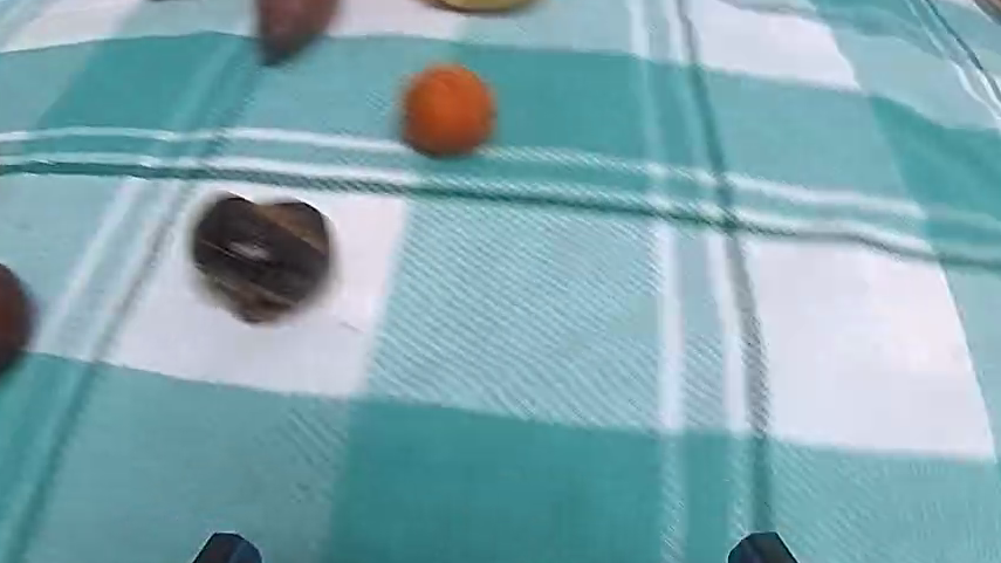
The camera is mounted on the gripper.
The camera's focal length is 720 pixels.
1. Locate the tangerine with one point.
<447, 110>
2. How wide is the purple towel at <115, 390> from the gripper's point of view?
There isn't a purple towel in this view.
